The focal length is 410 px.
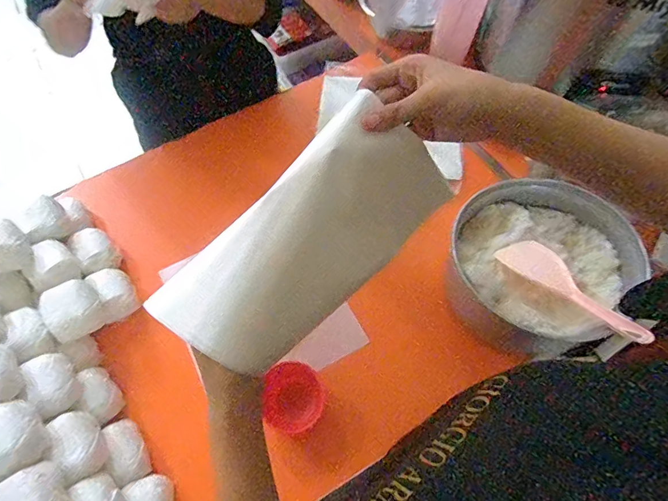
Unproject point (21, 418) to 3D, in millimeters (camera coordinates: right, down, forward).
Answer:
(-376, 202, 473)

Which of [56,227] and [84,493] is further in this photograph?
[56,227]

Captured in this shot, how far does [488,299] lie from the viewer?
55.7cm

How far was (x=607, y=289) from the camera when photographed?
0.59 metres

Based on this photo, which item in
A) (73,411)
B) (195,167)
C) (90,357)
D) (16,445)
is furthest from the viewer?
(195,167)

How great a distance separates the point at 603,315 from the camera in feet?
1.68

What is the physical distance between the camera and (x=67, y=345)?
57.8 centimetres

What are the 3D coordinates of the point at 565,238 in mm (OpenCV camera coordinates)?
(340, -19, 631)

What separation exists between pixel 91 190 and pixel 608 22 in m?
0.92

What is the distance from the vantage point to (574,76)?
0.75 m

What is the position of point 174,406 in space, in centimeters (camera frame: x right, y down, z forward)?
(-24.1, 23.5, 60.9)

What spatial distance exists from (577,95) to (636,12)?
139 millimetres

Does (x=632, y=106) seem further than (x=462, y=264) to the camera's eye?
Yes

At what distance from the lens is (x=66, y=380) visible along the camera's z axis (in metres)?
0.54

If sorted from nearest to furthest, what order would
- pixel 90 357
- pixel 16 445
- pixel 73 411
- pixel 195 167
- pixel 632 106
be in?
pixel 16 445
pixel 73 411
pixel 90 357
pixel 632 106
pixel 195 167

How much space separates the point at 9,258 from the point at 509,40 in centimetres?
94.5

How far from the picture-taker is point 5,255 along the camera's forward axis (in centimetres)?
57.1

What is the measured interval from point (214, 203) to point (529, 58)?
0.69 meters

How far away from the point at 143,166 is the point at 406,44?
620 millimetres

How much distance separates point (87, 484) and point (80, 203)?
1.539 ft

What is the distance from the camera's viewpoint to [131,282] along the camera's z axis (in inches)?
26.37

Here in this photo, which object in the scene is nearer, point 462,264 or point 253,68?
point 462,264

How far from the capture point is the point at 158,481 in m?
0.53
